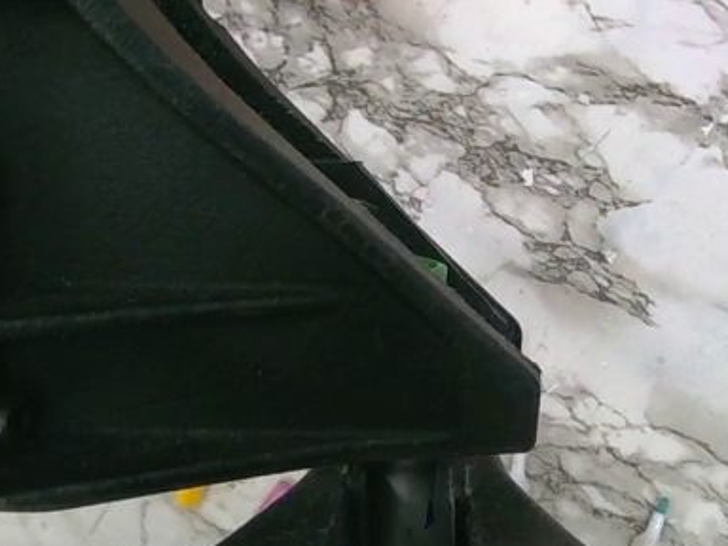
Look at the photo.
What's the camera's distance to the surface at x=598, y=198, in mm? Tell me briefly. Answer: The surface at x=598, y=198 appears at a camera distance of 348 mm.
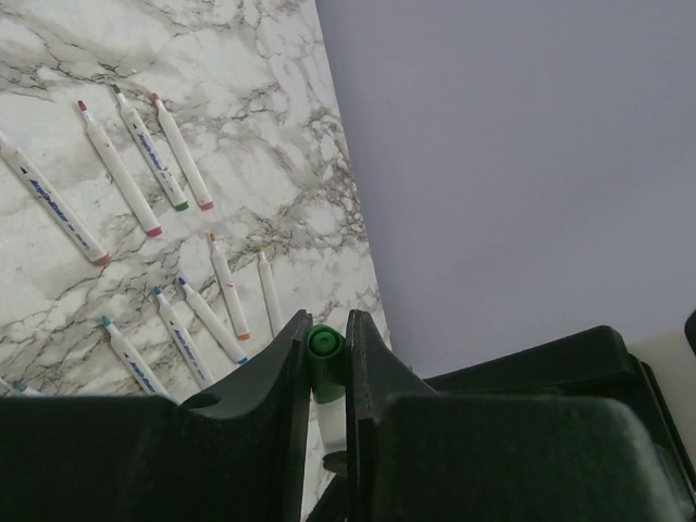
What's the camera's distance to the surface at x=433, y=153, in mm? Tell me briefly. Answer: The surface at x=433, y=153 appears at a camera distance of 715 mm.
